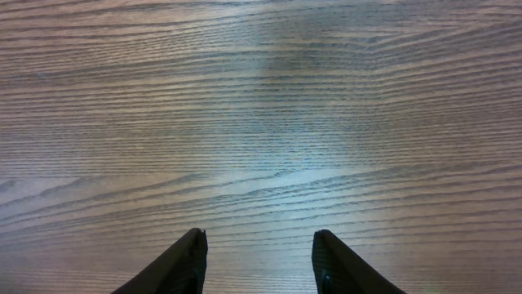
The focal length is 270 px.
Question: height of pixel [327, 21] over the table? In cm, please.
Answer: 0.0 cm

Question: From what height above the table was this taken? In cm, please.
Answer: 17.8 cm

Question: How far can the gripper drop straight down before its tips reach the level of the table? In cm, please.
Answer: 10.8 cm

